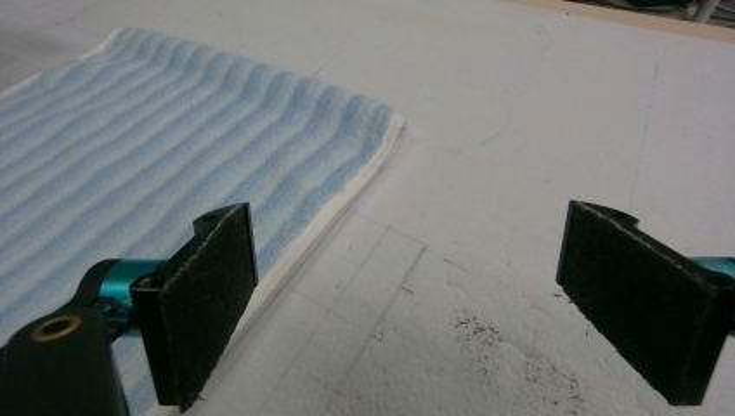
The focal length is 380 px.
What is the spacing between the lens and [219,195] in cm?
19.6

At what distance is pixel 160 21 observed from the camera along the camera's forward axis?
337 mm

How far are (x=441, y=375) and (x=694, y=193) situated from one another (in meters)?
0.154

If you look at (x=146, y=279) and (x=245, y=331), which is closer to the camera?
(x=146, y=279)

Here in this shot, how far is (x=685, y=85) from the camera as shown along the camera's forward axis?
0.235m

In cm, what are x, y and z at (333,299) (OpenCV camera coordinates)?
(-1.4, 3.8, 15.5)

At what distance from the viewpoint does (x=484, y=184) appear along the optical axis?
19.1cm

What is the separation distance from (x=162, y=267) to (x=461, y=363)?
0.108 meters

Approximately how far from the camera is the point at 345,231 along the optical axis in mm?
177

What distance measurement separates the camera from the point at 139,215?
0.621 ft

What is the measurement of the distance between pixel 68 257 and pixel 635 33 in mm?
385

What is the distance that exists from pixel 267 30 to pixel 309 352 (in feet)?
0.890

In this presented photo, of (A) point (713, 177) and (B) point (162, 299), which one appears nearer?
(B) point (162, 299)

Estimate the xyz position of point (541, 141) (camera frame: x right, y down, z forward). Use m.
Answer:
(0.097, -0.037, 0.210)

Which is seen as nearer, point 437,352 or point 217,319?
point 217,319

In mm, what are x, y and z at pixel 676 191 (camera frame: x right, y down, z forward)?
(151, -8, 182)

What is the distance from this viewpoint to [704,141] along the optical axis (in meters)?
0.203

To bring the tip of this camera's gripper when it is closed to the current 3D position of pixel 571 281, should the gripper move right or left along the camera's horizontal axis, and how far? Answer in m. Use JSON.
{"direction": "right", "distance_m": 0.042}

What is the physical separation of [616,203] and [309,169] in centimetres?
15.4

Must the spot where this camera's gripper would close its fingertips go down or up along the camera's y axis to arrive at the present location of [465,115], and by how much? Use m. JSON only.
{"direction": "up", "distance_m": 0.062}

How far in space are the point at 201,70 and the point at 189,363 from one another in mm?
259

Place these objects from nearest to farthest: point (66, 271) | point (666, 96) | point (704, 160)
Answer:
point (66, 271), point (704, 160), point (666, 96)

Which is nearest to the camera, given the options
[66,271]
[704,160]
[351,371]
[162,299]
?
[162,299]

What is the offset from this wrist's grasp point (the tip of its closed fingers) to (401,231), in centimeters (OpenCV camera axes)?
(0.7, 0.5, 6.3)

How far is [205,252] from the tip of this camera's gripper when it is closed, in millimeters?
55

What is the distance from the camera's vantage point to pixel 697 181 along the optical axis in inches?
7.30

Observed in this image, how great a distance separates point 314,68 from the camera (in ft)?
0.886
